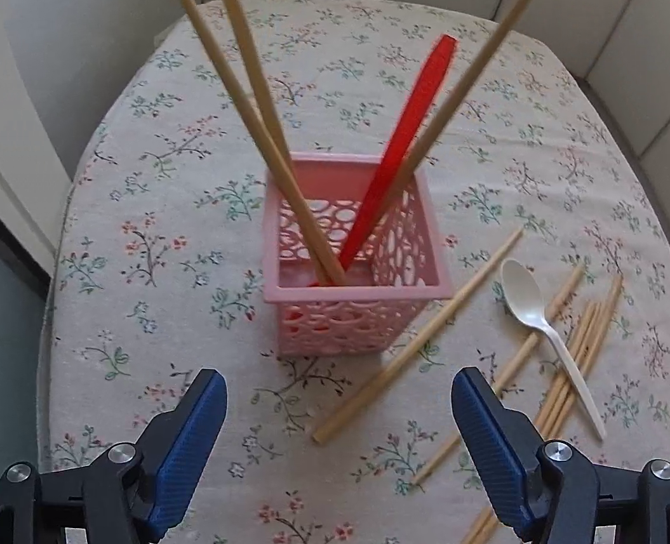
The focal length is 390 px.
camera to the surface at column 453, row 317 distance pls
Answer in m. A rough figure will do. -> 0.27
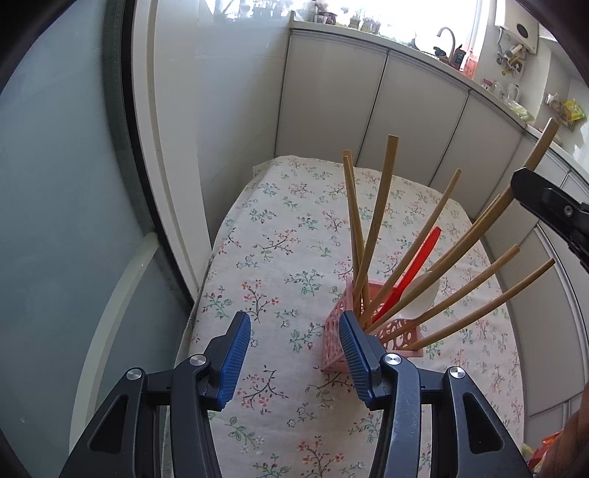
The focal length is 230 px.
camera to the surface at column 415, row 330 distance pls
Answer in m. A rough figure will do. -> 0.19
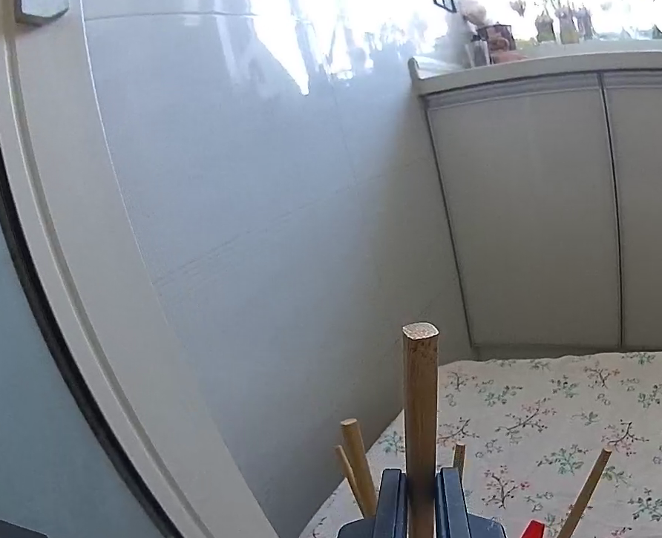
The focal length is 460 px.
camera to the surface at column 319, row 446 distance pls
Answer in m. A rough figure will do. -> 0.64
